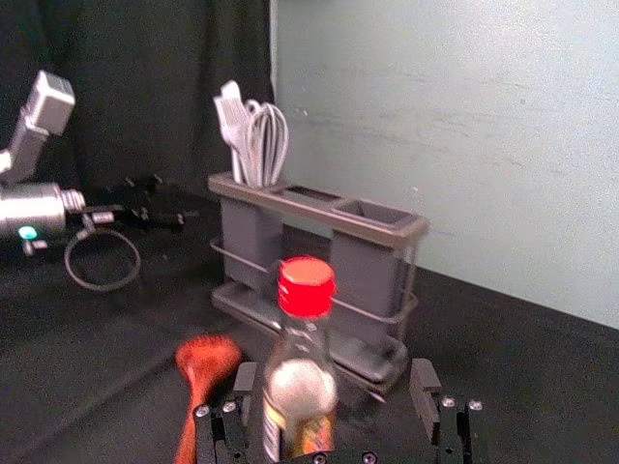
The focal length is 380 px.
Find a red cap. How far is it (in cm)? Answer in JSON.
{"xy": [306, 277], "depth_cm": 20.2}
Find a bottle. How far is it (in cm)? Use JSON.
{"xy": [300, 372], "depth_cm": 21.8}
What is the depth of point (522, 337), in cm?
44.7
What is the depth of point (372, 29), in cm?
82.3
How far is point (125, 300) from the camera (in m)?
0.472
